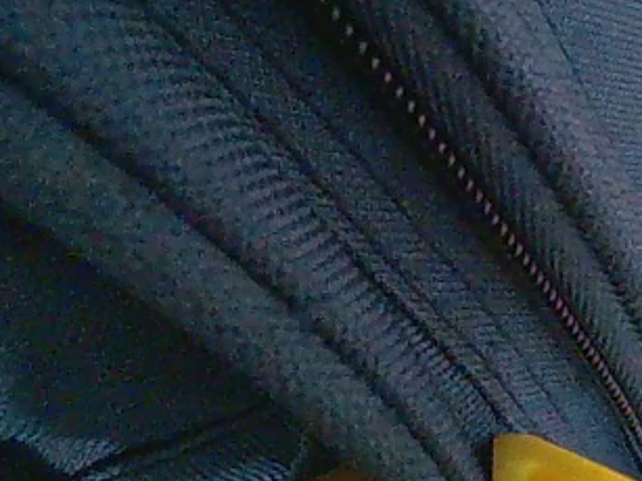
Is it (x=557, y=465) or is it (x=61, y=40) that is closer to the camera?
(x=61, y=40)

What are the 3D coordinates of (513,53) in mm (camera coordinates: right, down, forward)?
(15, -15, 64)

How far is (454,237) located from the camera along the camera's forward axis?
0.237 ft

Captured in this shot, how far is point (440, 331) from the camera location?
0.073 m

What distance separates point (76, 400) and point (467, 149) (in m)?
0.040

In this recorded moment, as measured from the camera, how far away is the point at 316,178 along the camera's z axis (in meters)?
0.065

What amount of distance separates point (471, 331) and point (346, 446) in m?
0.019

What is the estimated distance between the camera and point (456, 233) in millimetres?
72

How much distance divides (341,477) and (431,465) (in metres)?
0.016

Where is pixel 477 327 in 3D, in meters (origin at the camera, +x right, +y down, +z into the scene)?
(0.015, 0.008, 0.075)

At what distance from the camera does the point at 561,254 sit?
0.074 meters

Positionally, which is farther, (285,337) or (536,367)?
(536,367)

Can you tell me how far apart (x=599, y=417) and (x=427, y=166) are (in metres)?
0.039

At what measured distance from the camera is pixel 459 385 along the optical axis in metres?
0.076

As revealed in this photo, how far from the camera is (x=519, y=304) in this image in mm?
77

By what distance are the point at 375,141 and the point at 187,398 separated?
29 mm

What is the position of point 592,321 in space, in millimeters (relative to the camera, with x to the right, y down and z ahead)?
(27, 8, 79)

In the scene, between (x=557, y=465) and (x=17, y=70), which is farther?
(x=557, y=465)

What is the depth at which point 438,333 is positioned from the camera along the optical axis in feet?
0.239

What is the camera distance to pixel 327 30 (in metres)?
0.061

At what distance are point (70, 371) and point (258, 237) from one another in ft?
0.081
